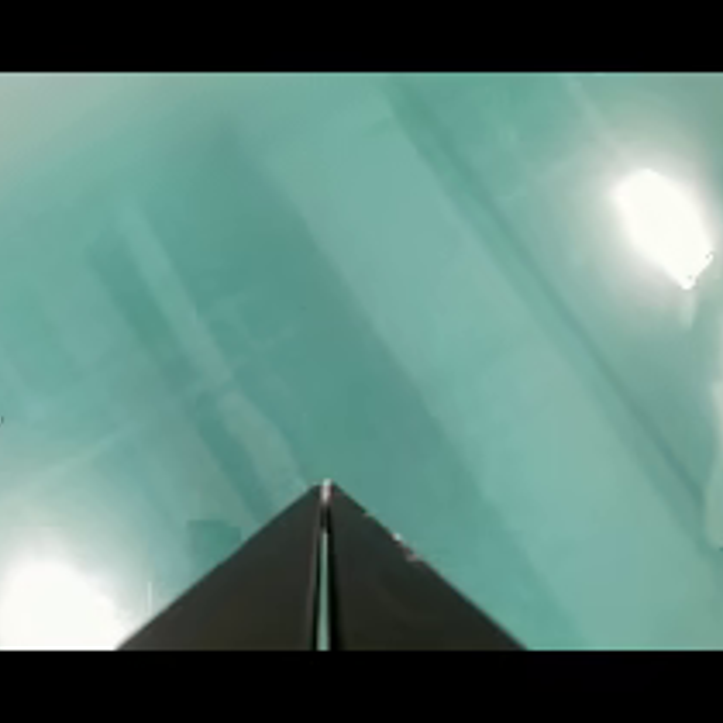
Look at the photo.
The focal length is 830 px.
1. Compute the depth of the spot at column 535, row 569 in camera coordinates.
The spot at column 535, row 569 sits about 0.449 m away.
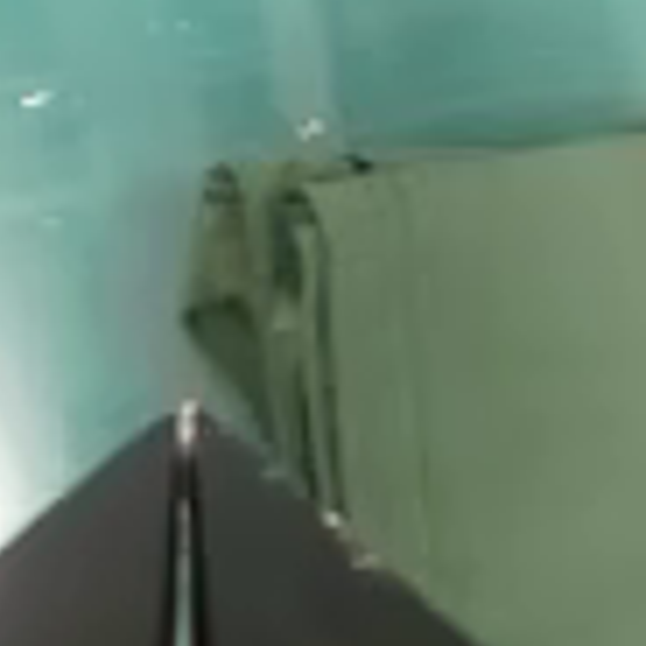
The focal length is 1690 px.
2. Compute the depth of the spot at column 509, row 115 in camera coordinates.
The spot at column 509, row 115 sits about 0.485 m away.
